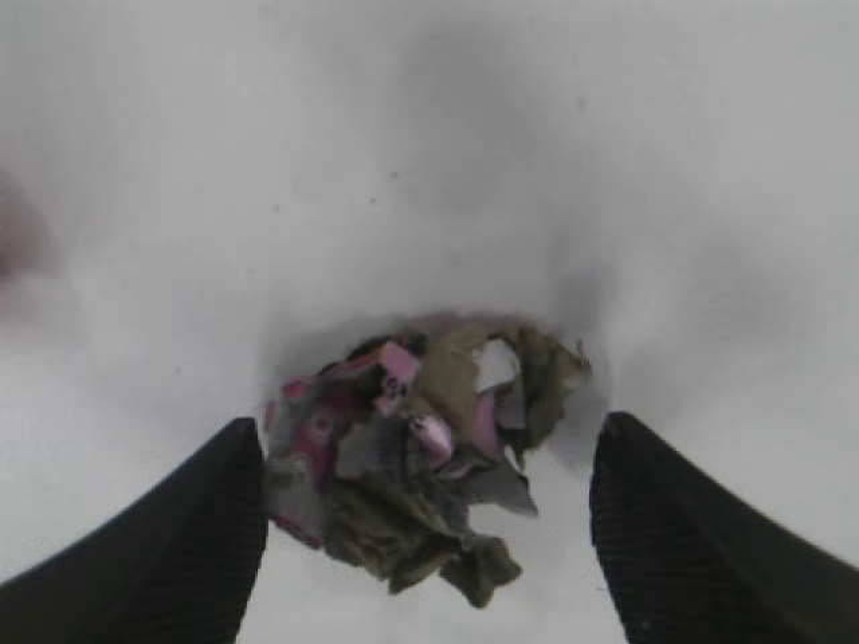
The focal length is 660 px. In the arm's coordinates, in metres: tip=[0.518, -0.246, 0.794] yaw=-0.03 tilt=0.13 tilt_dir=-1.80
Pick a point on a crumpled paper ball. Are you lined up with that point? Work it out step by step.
Crumpled paper ball: at (416, 456)
Spot straight below the gripper: (425, 434)
Gap right in the picture ≈ -0.001 m
Gap up in the picture ≈ 0.008 m, ignoring height (the point only appears below the landing spot because of the viewpoint)
Picture right, in the arm's axes = (cos(yaw), sin(yaw)) = (cos(-0.03), sin(-0.03)) = (1.000, -0.030)
Picture up, in the arm's axes = (-sin(yaw), cos(yaw)) = (0.030, 1.000)
Move = gap right × picture right + gap up × picture up = -0.001 × (1.000, -0.030) + 0.008 × (0.030, 1.000) = (-0.001, 0.008) m
Goal = tip + move = (0.518, -0.246) + (-0.001, 0.008) = (0.517, -0.238) m
Length of the move = √((-0.001)² + 0.008²) = 0.008 m
Lined up (within 0.02 m)? 0.008 < 0.02, so yes
